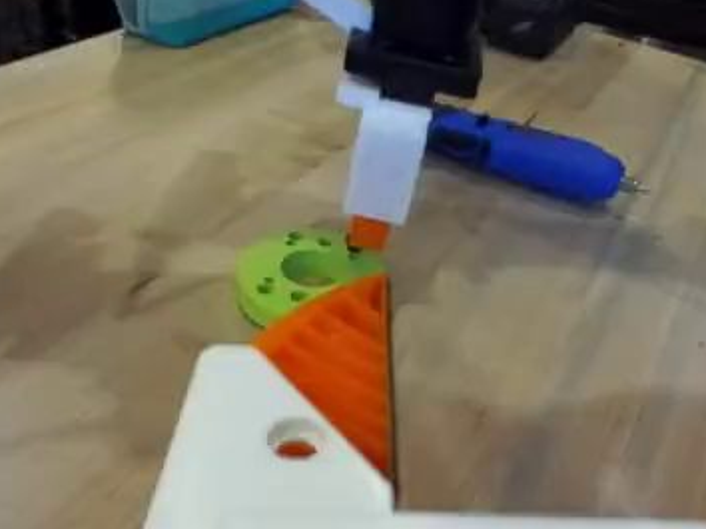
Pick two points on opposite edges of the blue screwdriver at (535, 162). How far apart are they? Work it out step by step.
Actual size: about 4.6 cm
Endpoints: (527, 187), (546, 130)
Size in the image = sqrt((546 - 527)^2 + (187 - 130)^2) = 60 px
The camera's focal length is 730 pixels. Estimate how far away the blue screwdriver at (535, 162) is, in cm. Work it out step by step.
Distance from the camera = focal length * actual size / size in the image = 730 * 4.6 / 60 = 56.0 cm
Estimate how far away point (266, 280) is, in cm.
41.4
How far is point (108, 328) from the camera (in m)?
0.393
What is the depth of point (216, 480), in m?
0.101
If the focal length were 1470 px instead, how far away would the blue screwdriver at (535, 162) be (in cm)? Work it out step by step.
Distance from the camera = focal length * actual size / size in the image = 1470 * 4.6 / 60 = 112.7 cm
